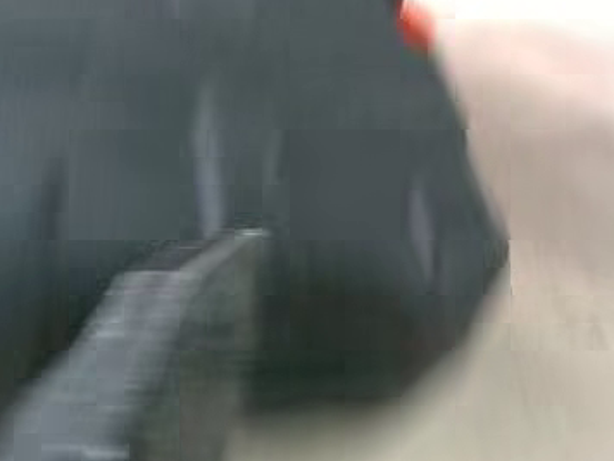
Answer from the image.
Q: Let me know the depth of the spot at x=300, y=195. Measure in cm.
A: 13.5 cm
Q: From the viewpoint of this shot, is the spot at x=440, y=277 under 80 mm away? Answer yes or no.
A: No
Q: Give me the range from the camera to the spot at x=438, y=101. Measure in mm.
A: 180 mm
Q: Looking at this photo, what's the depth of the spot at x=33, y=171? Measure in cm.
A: 12.5 cm
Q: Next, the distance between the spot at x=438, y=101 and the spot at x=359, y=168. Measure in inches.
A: 1.8 in
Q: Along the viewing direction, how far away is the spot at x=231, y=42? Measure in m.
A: 0.167 m
